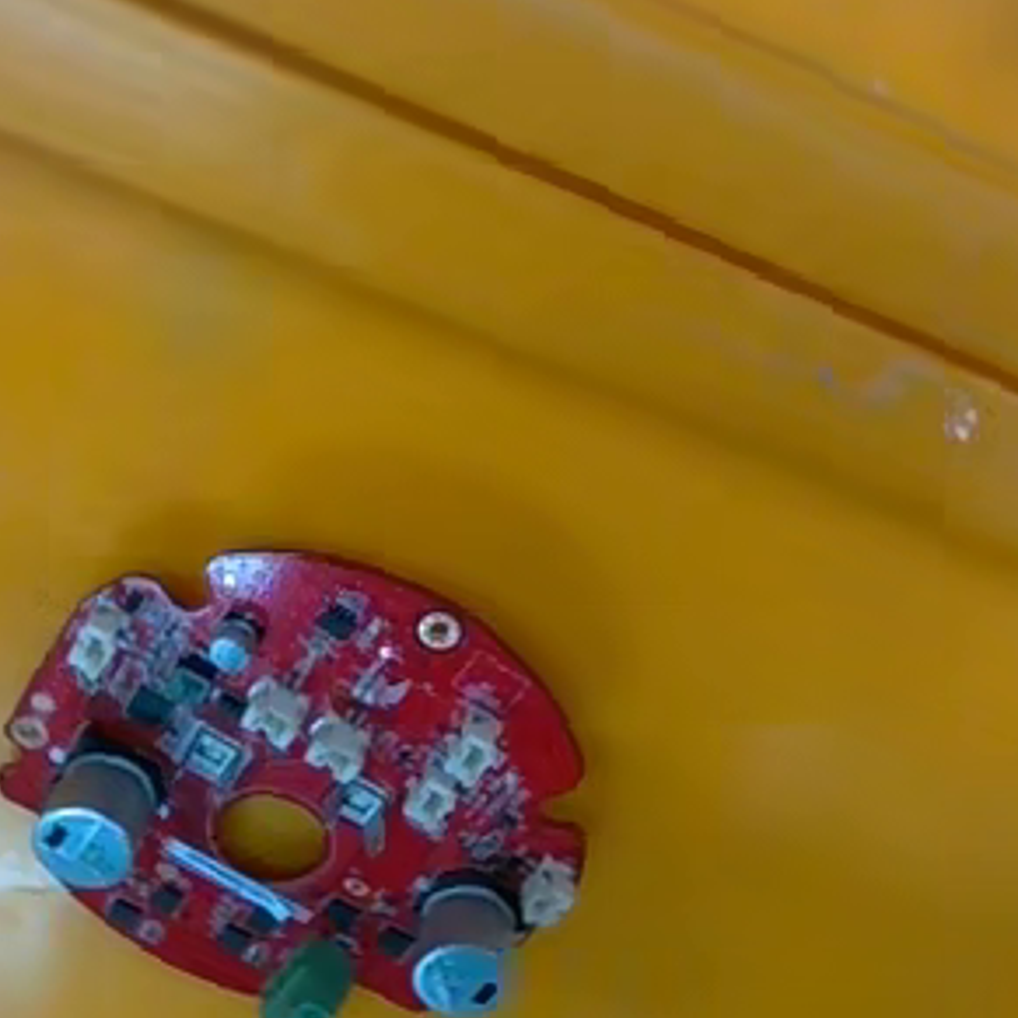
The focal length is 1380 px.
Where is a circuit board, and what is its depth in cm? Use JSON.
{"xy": [414, 743], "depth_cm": 21.3}
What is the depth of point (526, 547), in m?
0.212
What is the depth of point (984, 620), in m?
0.217
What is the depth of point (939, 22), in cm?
17.9
